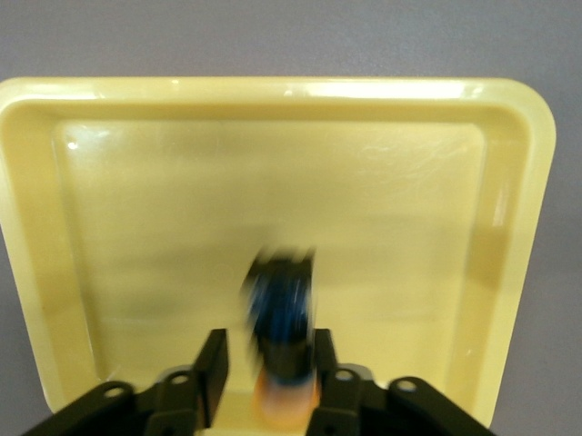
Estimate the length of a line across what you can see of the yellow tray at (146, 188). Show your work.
Real size: about 32.9 cm
Opposite edges: (9, 255), (528, 255)
Size in the image = 528 - 9 = 519 px
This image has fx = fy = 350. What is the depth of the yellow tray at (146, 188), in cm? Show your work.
Depth = focal length * real size / size in the image = 350 * 32.9 / 519 = 22.2 cm
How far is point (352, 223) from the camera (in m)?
0.237
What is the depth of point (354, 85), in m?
0.189
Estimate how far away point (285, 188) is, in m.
0.233
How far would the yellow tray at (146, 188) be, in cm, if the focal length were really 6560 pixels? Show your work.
Depth = focal length * real size / size in the image = 6560 * 32.9 / 519 = 415.8 cm
